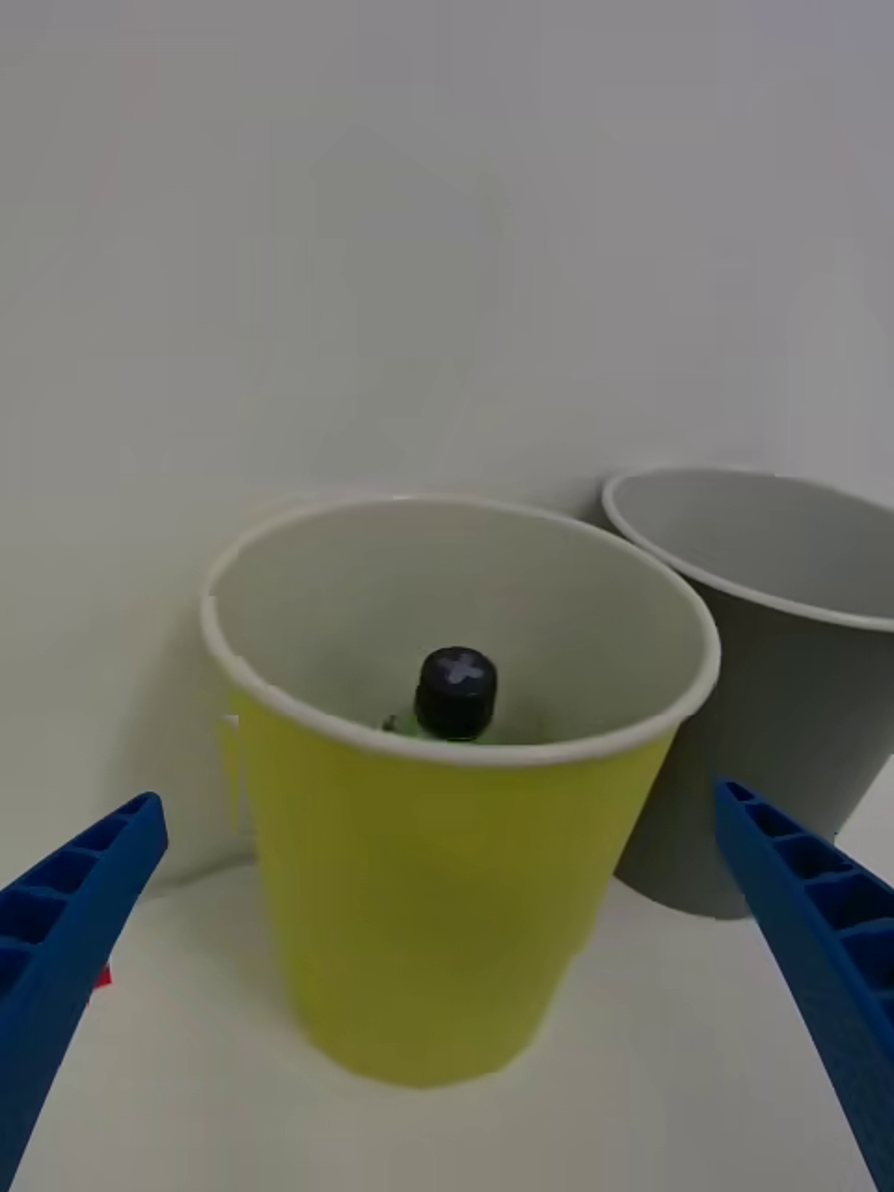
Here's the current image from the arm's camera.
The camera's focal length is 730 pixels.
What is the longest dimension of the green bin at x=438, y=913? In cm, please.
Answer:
I'd guess 25.4 cm.
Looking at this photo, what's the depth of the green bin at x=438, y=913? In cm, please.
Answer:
I'd say 26.8 cm.
